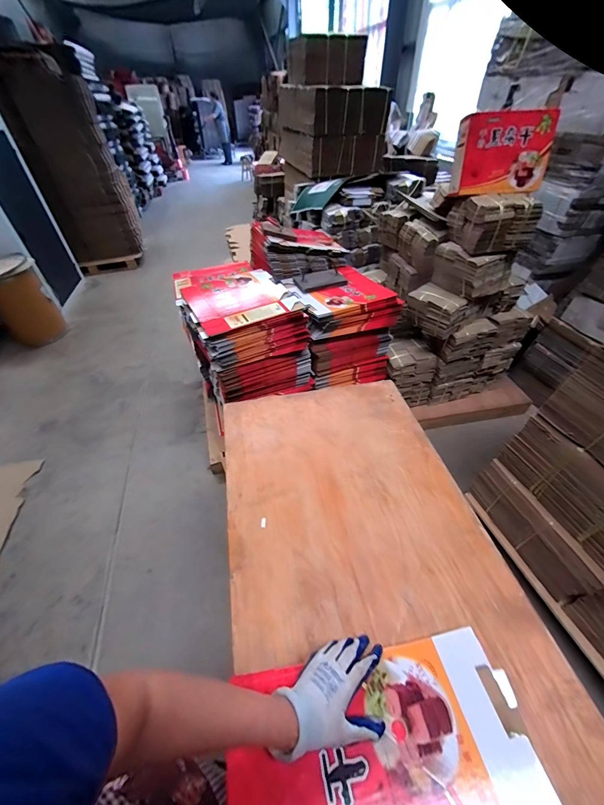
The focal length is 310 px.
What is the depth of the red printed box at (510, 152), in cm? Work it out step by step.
Edge pixels: (455, 149), (552, 149)
Physical span ≈ 39.3 cm
Span in the image = 552 − 455 = 97 px
Depth = focal length × physical span / span in the image = 310 × 39.3 / 97 = 125.6 cm
